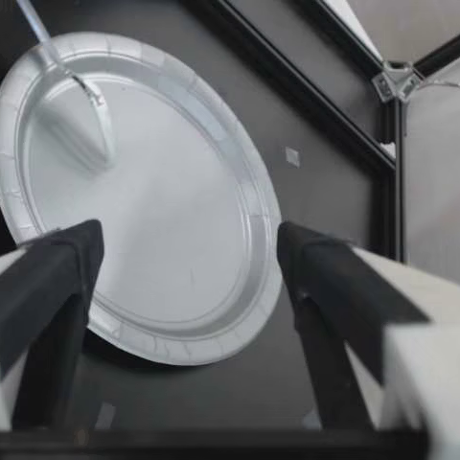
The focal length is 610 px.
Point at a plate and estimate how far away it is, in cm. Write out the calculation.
Pixel: (184, 205)
Edges: (24, 56), (257, 334)
Size in pixels = √((257 − 24)² + (334 − 56)²) = 363 px
Actual size ≈ 25.4 cm
Depth = focal length × actual size ÷ size in pixels = 610 × 25.4 ÷ 363 = 42.7 cm
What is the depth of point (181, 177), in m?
0.482
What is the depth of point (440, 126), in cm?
72.9
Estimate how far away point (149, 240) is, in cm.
43.3
